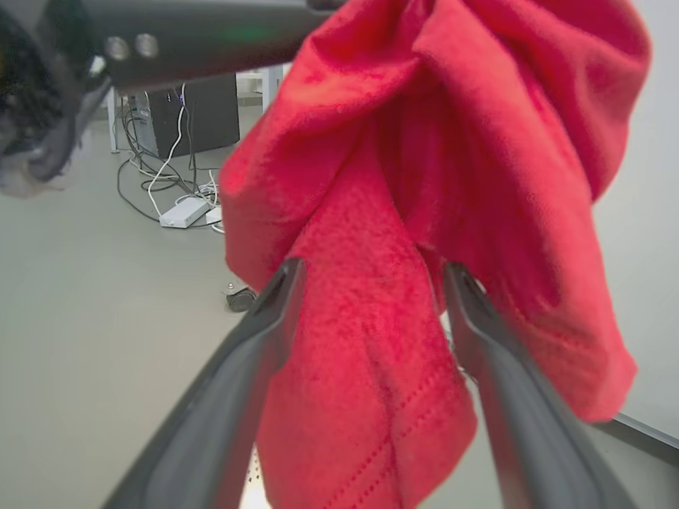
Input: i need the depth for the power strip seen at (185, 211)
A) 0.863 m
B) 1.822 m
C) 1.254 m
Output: C
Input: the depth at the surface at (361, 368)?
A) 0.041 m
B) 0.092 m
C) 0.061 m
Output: B
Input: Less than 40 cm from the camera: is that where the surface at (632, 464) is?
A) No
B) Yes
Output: A
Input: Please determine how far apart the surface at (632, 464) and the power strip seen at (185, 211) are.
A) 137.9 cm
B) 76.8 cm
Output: A
